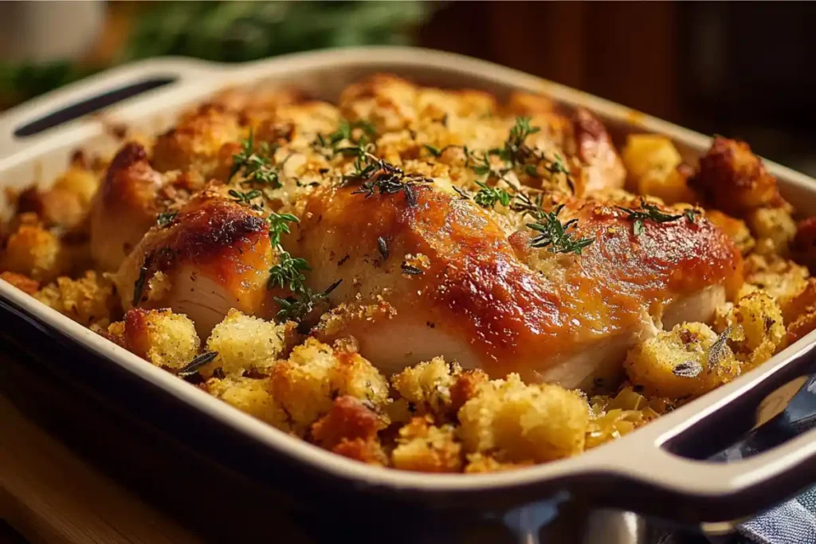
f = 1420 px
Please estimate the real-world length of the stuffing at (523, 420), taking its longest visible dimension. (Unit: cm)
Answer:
3.7 centimeters
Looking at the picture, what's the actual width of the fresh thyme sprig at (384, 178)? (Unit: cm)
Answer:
1.1 centimeters
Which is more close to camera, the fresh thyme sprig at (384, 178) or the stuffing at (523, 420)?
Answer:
the stuffing
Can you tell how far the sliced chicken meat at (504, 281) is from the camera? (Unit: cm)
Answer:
44.8 centimeters
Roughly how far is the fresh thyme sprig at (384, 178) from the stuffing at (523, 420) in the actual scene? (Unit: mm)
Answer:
112 millimeters
